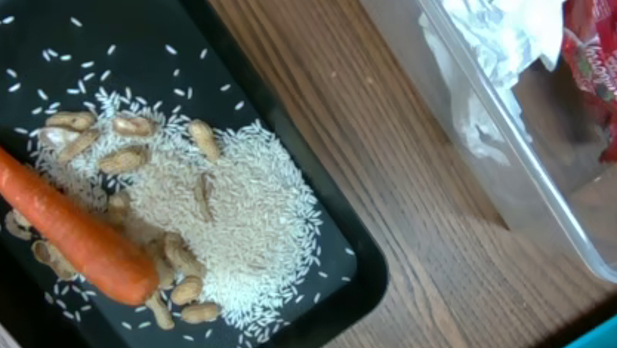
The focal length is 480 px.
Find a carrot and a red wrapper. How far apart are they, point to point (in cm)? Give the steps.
Carrot: at (98, 251), depth ≈ 25.6 cm
Red wrapper: at (598, 58), depth ≈ 25.2 cm
Offset across the image ≈ 28.4 cm
Depth offset = 25.6 − 25.2 = 0.4 cm
Straight-line distance = √(offset across the image² + depth offset²) = √(28.4² + 0.4²) = 28.4 cm
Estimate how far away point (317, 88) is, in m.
0.287
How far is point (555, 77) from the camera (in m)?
0.299
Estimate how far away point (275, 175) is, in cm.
28.8
